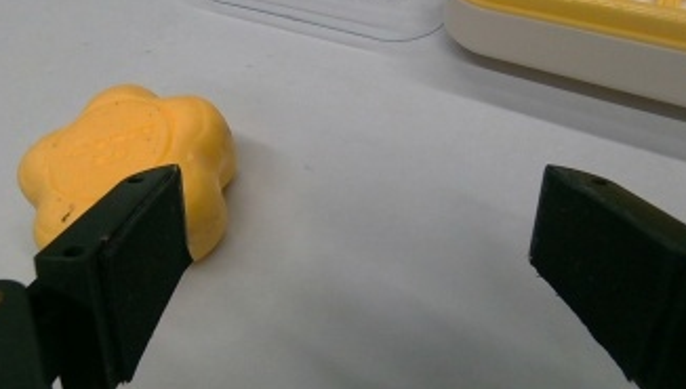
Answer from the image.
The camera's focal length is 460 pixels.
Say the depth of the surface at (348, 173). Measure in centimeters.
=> 15.6 cm
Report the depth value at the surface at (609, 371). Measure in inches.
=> 4.6 in
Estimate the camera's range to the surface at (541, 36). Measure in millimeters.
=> 152 mm
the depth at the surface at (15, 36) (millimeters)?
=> 223 mm
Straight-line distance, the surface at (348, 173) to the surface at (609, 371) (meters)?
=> 0.090 m
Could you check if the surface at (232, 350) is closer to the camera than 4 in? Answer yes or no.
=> no
